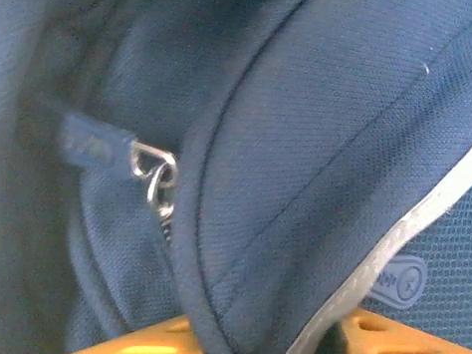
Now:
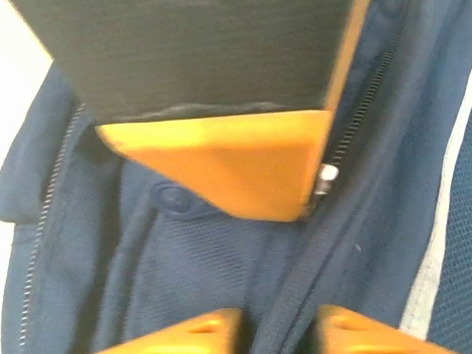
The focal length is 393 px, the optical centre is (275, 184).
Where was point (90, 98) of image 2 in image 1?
moved
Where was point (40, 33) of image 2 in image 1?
moved
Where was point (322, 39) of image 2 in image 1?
moved
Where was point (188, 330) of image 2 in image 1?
on the gripper
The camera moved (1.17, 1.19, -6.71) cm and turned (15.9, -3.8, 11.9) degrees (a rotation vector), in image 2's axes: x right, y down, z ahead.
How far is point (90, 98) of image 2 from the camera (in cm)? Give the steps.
Same point in image 1: it moved, so can't triangulate
Depth by eye: about 5.7 cm
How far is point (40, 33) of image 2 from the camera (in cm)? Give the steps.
Same point in image 1: it moved, so can't triangulate
Depth by eye: about 5.1 cm
